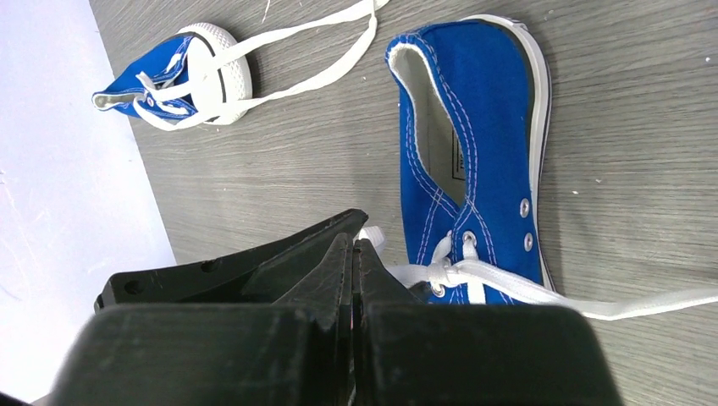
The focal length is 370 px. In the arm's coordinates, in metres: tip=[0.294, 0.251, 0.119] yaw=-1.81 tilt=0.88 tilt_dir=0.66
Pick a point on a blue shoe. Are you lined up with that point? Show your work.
Blue shoe: pixel (467, 63)
Going straight down, the gripper lands at: (435, 205)
Gap right in the picture ≈ 0.019 m
Gap up in the picture ≈ 0.069 m
Picture right, in the arm's axes = (cos(yaw), sin(yaw)) = (cos(-1.81), sin(-1.81)) = (-0.237, -0.972)
Picture up, in the arm's axes = (-sin(yaw), cos(yaw)) = (0.972, -0.237)
Move = gap right × picture right + gap up × picture up = 0.019 × (-0.237, -0.972) + 0.069 × (0.972, -0.237) = (0.063, -0.035) m
New position = tip + move = (0.294, 0.251) + (0.063, -0.035) = (0.357, 0.216) m
Length of the move = √(0.063² + (-0.035)²) = 0.072 m
Lined up (within 0.02 m)? 0.072 ≥ 0.02, so no
